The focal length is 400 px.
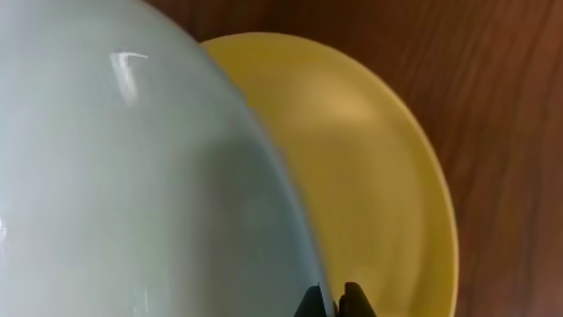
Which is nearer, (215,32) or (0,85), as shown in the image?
(0,85)

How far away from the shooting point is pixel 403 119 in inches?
6.02

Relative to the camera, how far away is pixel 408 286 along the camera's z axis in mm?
144

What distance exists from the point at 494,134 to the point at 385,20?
68mm

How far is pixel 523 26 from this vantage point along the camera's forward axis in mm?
148

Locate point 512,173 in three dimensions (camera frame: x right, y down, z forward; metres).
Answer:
(0.086, 0.005, 0.141)

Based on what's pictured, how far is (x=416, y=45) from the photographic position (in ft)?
0.545

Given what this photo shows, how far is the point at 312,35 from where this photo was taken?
0.189 meters

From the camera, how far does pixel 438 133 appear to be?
0.155m

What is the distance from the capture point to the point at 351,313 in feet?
0.246

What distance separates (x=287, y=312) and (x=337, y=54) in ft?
0.348

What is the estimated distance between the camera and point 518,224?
0.448ft

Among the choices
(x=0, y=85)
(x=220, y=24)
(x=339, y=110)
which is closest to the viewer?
(x=0, y=85)

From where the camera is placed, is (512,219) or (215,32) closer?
(512,219)

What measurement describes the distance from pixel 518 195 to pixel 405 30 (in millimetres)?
82

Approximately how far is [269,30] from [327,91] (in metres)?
0.052

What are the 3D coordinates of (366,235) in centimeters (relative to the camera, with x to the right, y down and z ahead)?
(3.4, 3.1, 15.7)

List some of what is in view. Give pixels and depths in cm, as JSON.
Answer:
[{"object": "pale yellow plate", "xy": [382, 184], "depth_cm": 15.8}]
